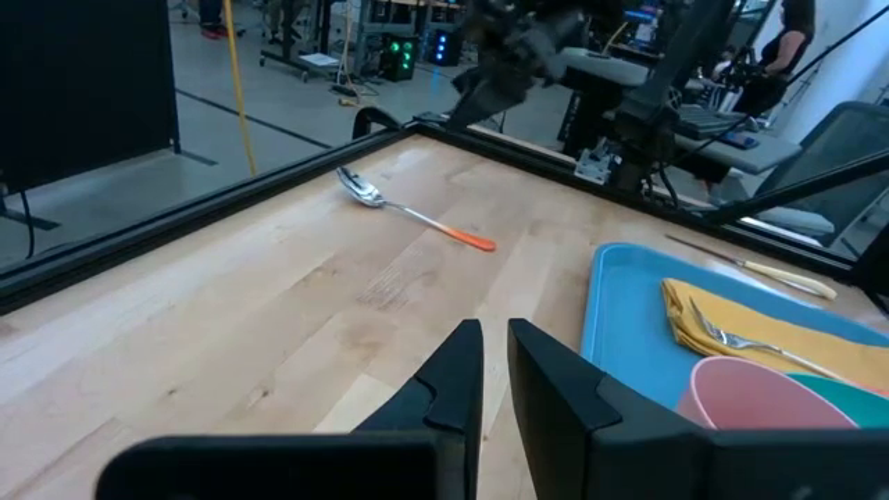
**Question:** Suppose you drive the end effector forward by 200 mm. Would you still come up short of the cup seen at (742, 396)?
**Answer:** no

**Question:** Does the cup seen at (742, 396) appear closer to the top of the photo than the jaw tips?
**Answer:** no

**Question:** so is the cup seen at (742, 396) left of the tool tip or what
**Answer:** no

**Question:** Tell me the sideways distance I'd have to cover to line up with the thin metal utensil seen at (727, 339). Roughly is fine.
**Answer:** right by 252 mm

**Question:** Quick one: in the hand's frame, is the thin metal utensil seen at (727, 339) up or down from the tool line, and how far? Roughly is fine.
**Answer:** down by 164 mm

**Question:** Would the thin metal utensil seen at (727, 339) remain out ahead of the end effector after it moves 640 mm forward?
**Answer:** no

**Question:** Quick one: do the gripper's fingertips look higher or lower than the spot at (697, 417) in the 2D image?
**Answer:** higher

